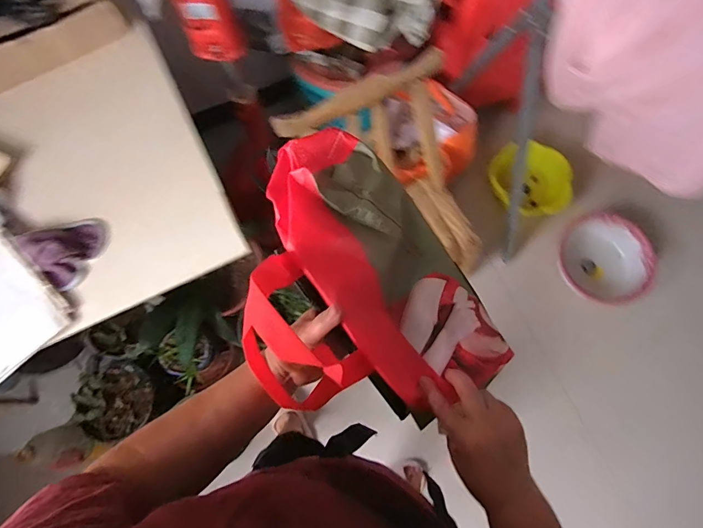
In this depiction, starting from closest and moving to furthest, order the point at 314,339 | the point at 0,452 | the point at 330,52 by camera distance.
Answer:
the point at 314,339 < the point at 330,52 < the point at 0,452

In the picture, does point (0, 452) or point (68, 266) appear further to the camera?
point (0, 452)

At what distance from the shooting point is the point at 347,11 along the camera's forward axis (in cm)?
93.7

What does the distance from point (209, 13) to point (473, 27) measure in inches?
27.29

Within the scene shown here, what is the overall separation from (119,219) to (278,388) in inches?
21.79

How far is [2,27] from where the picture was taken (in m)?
0.768

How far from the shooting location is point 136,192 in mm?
797

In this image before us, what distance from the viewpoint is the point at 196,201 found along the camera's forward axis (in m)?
0.788

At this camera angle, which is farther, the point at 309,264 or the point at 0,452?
the point at 0,452

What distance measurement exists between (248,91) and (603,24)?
79.6 centimetres

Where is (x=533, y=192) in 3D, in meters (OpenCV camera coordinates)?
(0.633, -0.245, 1.363)

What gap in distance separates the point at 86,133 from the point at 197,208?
0.267 meters

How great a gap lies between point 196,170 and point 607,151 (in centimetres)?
70.1

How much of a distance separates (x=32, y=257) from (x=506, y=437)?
0.771 meters

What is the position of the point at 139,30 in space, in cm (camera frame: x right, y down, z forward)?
(-42.3, -46.9, 86.0)

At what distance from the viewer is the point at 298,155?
456 mm

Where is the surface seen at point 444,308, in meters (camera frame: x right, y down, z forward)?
(0.108, 0.052, 0.460)

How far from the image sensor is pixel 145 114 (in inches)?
32.48

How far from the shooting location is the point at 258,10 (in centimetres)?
107.7

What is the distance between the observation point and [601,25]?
19.82 inches

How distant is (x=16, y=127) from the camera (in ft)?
2.666

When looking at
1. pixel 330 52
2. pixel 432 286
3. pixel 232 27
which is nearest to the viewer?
pixel 432 286

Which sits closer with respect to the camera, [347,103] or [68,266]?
[68,266]
